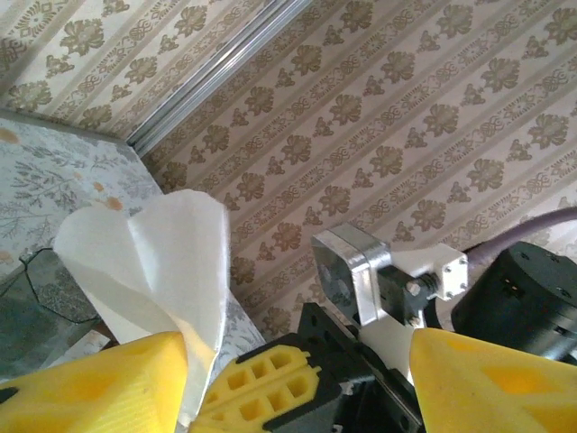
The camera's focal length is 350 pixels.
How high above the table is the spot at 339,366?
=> 29.2 cm
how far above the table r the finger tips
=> 31.4 cm
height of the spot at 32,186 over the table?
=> 0.0 cm
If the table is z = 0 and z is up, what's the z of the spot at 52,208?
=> 0.0 cm
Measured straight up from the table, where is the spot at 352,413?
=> 28.4 cm
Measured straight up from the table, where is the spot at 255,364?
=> 25.5 cm
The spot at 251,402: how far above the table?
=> 25.5 cm
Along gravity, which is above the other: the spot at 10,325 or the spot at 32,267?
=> the spot at 32,267
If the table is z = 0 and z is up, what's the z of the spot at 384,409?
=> 29.8 cm
